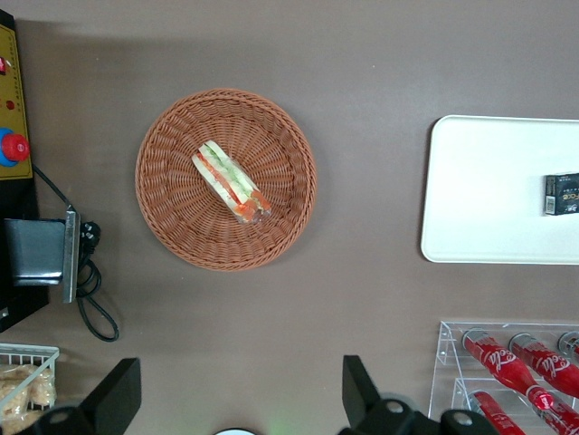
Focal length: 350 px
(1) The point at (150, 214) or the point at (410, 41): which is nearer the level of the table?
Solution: It's the point at (410, 41).
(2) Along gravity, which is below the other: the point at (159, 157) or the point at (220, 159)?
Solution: The point at (159, 157) is lower.
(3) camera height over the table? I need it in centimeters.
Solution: The camera is at 62.8 cm.
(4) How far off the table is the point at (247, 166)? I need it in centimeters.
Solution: Its height is 2.3 cm.
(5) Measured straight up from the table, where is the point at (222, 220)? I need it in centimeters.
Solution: It's 1.5 cm up.
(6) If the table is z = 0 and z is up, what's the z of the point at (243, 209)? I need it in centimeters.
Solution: Its height is 12.0 cm.
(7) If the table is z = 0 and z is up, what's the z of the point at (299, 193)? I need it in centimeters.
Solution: Its height is 3.7 cm.
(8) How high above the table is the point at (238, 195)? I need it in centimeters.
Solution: It's 12.5 cm up.
